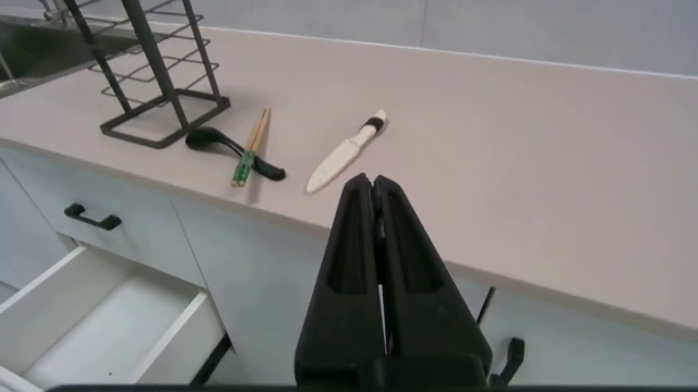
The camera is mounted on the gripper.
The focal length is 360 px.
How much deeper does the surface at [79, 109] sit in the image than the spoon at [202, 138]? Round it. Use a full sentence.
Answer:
The extra depth of the surface at [79, 109] over the spoon at [202, 138] is 11 cm.
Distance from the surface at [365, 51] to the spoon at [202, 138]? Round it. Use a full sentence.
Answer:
The distance of the spoon at [202, 138] from the surface at [365, 51] is about 47 cm.
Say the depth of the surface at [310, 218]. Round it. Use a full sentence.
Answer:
Looking through the camera, the surface at [310, 218] is about 35 cm away.
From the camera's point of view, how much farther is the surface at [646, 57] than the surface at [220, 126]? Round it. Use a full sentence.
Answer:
The distance from the camera to the surface at [646, 57] minus the distance to the surface at [220, 126] comes out to 17 cm.
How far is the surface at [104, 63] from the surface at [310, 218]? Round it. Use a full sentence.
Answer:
The vector from the surface at [104, 63] to the surface at [310, 218] has a length of 38 cm.
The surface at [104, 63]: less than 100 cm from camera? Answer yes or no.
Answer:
yes
